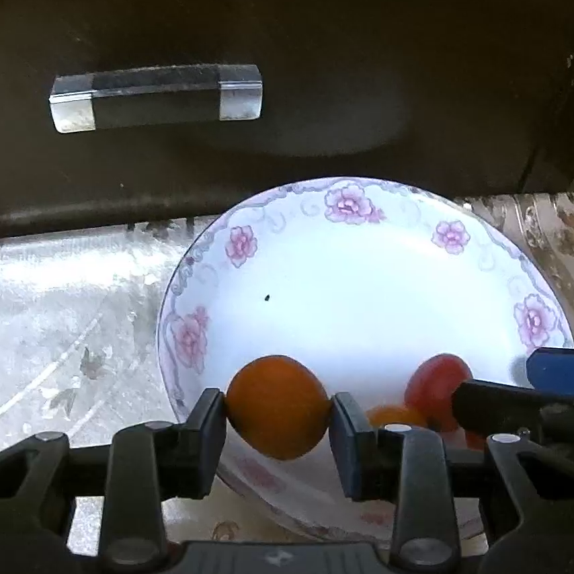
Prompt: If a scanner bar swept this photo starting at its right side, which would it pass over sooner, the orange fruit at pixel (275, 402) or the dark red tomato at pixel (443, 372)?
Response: The dark red tomato

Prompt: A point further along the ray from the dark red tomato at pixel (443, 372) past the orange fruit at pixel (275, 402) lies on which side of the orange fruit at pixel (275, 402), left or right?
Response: Left

